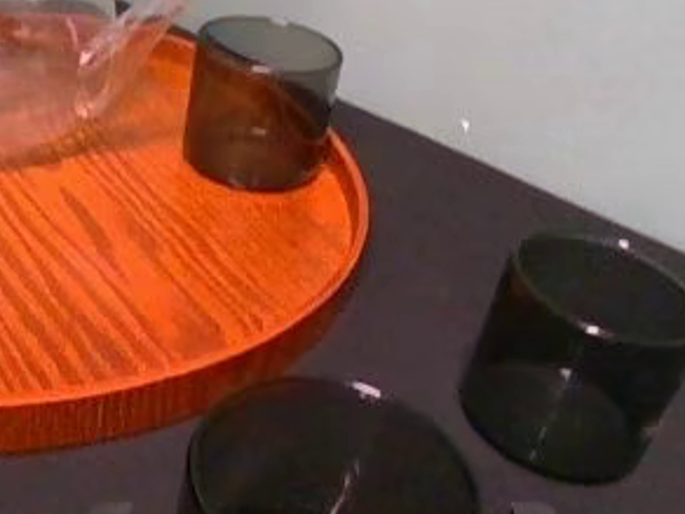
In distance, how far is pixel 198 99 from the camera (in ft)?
1.34

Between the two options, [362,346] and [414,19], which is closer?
[362,346]

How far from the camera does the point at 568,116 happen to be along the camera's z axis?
48.9 centimetres

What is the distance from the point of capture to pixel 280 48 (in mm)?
432

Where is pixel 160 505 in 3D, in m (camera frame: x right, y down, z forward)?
(-0.051, 0.070, 0.256)

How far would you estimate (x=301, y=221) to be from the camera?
40.1cm

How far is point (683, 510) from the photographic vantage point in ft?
1.00

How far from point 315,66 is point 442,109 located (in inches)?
4.81

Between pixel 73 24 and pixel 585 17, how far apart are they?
0.822 feet

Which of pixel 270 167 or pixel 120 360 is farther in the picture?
pixel 270 167

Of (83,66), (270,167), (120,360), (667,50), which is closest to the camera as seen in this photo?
(120,360)

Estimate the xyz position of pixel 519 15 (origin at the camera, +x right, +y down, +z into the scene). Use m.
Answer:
(0.091, -0.126, 0.485)

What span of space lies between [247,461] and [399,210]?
228mm

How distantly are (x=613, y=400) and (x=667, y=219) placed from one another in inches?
8.57

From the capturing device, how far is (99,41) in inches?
14.96

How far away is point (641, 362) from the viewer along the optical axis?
0.28 m

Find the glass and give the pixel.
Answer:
(322,487)

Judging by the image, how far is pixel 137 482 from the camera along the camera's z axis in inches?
10.32
